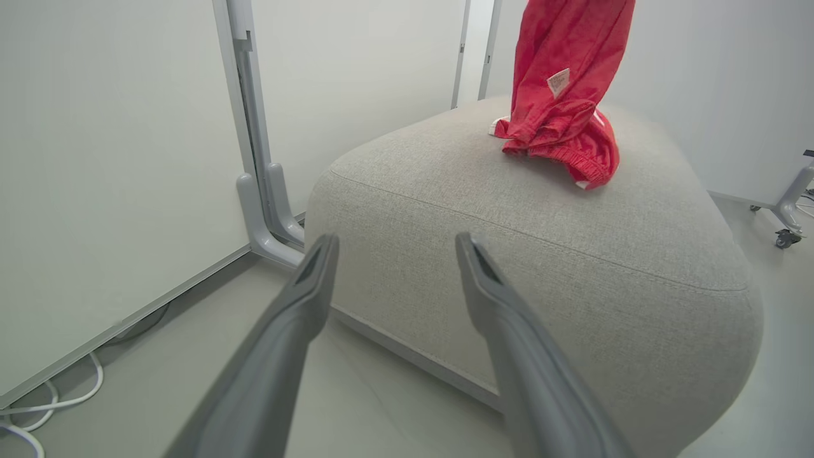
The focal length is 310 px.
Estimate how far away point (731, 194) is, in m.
1.11
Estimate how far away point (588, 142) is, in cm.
34.7
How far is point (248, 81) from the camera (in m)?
0.59
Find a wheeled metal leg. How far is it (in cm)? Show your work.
Position in the image: (267, 245)
Edges: (238, 190), (285, 265)
Apparent size = √((285 - 238)² + (265 - 190)²) = 89 px
Actual size ≈ 18.6 cm
Depth = focal length × actual size / apparent size = 310 × 18.6 / 89 = 64.8 cm
